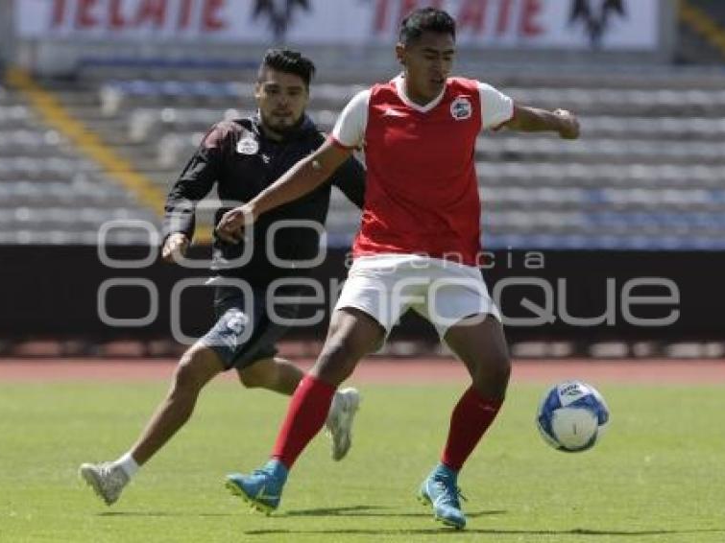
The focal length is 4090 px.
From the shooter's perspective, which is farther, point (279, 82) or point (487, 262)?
point (487, 262)

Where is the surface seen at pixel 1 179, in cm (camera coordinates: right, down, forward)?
(-544, -138, 6173)

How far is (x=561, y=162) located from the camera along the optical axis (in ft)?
217

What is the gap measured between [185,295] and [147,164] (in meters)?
12.7

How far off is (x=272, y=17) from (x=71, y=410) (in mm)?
30168

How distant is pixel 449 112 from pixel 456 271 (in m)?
0.72

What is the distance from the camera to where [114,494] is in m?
19.1

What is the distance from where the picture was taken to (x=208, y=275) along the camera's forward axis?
169ft

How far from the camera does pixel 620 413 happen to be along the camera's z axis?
116 feet

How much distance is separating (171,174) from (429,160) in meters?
44.8

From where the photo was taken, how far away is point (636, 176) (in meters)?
65.2

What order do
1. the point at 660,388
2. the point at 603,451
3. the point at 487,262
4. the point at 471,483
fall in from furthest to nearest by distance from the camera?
the point at 487,262 → the point at 660,388 → the point at 603,451 → the point at 471,483

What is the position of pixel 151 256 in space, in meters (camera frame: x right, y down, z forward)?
(-2.63, -0.19, 51.00)

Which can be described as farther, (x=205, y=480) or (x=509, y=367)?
(x=205, y=480)

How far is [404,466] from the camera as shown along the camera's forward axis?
996 inches

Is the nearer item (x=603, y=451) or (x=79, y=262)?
(x=603, y=451)

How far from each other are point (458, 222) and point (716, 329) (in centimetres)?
3496

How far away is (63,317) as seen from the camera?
5129cm

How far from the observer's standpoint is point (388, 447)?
92.7ft

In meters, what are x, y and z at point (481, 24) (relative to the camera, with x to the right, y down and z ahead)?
(1.96, -4.07, 67.37)

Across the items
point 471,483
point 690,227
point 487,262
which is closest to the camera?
point 471,483

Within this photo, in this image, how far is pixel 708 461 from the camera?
2582 centimetres

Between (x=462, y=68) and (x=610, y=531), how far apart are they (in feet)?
161
